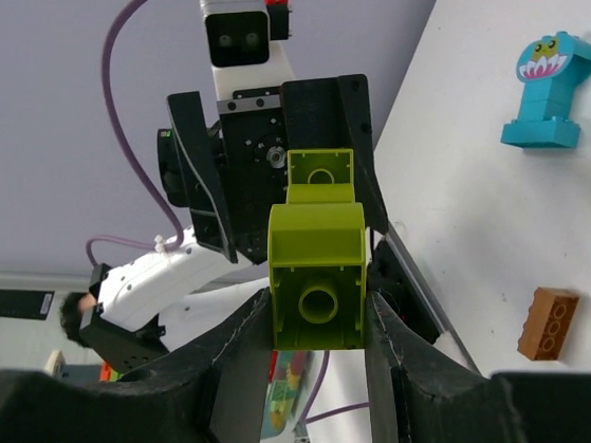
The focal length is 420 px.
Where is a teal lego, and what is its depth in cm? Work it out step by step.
Location: (549, 84)
Opposite edges: (536, 147), (564, 32)
Size in the image = sqrt((564 - 536)^2 + (147 - 32)^2) = 118 px
Actual size ≈ 10.0 cm
Distance = focal length * actual size / size in the image = 420 * 10.0 / 118 = 35.6 cm
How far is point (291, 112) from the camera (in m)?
0.290
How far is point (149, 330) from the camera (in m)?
0.498
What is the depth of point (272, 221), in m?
0.144
